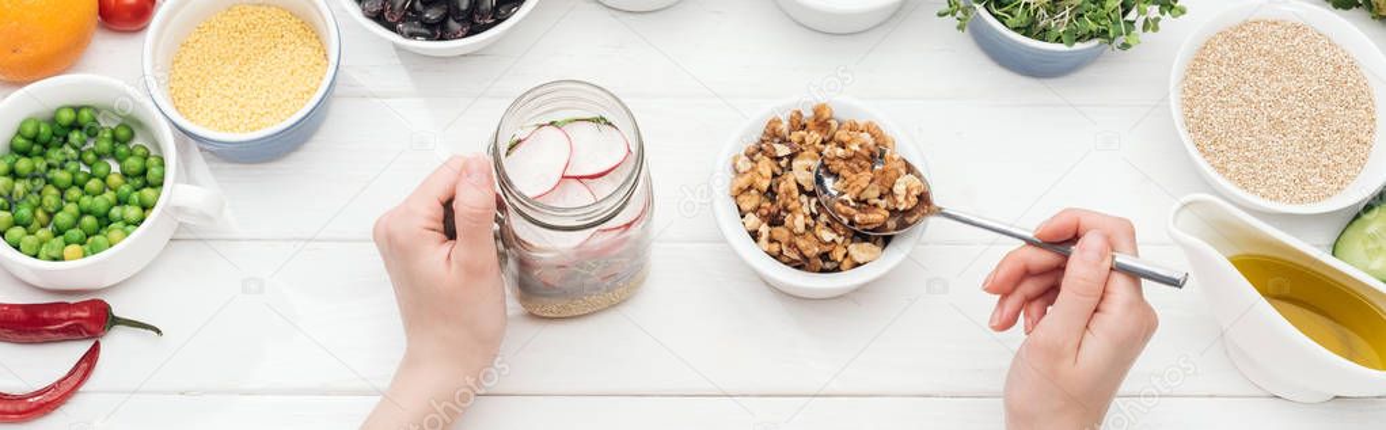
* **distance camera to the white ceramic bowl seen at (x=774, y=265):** 0.86 m
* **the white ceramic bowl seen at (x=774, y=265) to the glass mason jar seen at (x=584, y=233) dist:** 0.11 m
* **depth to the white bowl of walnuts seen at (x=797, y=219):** 0.86 m
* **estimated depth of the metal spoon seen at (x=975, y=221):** 0.86 m
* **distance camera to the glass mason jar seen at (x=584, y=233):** 0.81 m
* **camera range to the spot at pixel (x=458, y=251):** 0.81 m
